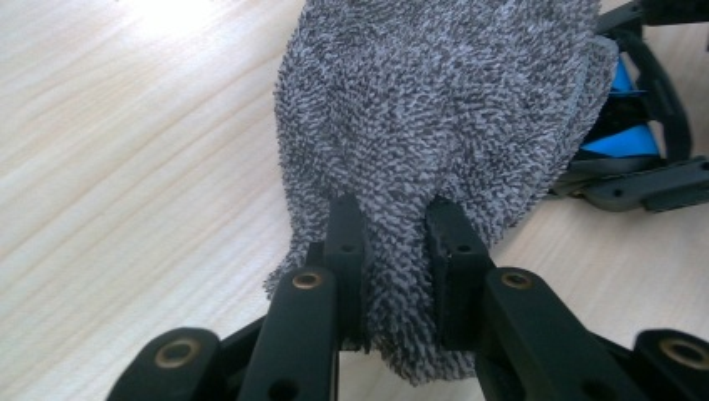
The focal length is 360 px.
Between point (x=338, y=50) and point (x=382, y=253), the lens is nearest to point (x=382, y=253).
